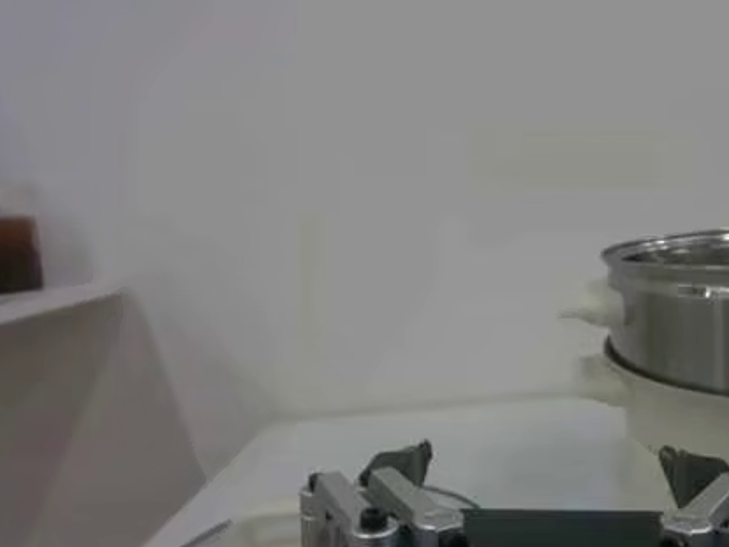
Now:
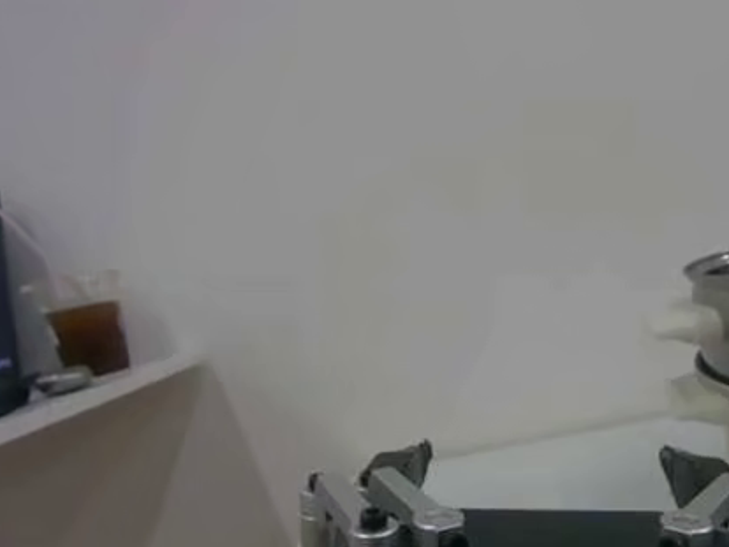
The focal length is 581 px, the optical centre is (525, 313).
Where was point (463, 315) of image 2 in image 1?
[401, 272]
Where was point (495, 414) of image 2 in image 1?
[424, 374]
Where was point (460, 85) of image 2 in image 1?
[419, 36]
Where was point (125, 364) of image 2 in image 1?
[37, 285]
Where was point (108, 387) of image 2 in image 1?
[16, 307]
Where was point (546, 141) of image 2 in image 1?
[501, 106]
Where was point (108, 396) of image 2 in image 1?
[11, 316]
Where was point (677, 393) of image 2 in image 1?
[582, 372]
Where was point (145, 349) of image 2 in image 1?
[61, 269]
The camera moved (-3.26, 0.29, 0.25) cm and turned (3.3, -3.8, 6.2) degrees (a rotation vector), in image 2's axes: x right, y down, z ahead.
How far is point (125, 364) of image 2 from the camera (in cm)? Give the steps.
Same point in image 1: (37, 285)
Lens distortion: small
Corrected for the turn = (37, 285) rotated by (-3.3, 3.8, -6.2) degrees = (100, 367)
Shift in x = 100 - 125 = -25 px
Pixels from centre = 100 - 525 = -425 px
Depth = (focal length * move right - pixels from centre * move ahead) / shift = (581 * (-3.26) - (-425) * 0.25) / (-25) = (-1894.06 - (-106.25)) / (-25) = -1787.81 / (-25) = 71.5 cm
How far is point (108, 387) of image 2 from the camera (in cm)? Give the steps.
Same point in image 1: (16, 307)
Lens distortion: too large to triangulate
Depth ≈ 60.1 cm
